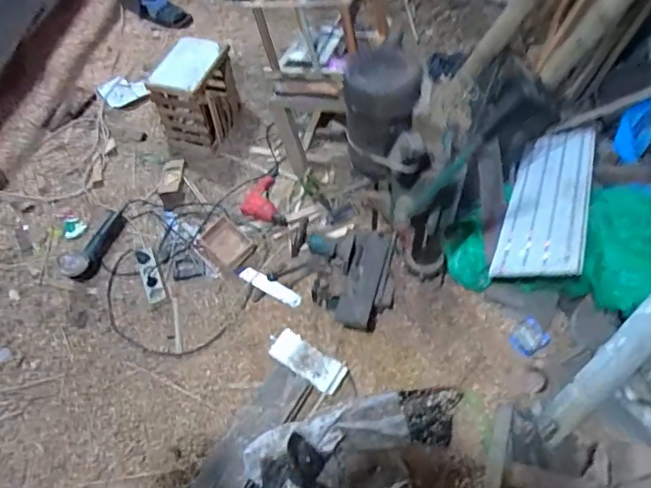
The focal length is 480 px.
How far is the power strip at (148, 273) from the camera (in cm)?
150.6
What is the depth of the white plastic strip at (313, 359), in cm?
128.3
